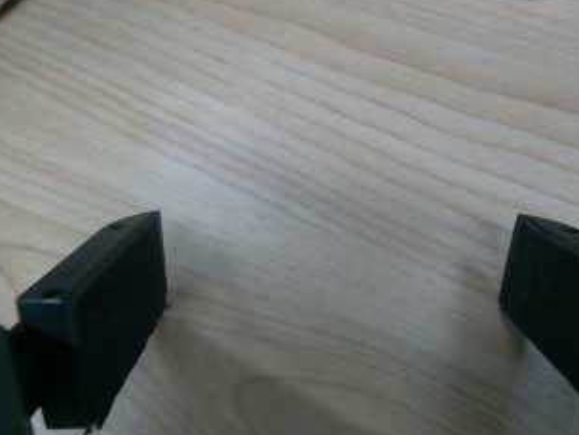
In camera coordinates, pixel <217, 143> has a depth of 12.4 cm.
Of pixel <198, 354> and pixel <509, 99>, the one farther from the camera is pixel <509, 99>.
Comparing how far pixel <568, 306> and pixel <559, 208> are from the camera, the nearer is pixel <568, 306>.
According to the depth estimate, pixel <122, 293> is 7.2 cm from the camera.
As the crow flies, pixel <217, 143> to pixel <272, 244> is 3.7 cm.
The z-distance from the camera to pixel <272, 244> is 10.9 cm.
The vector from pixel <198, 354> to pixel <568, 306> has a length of 7.6 cm.
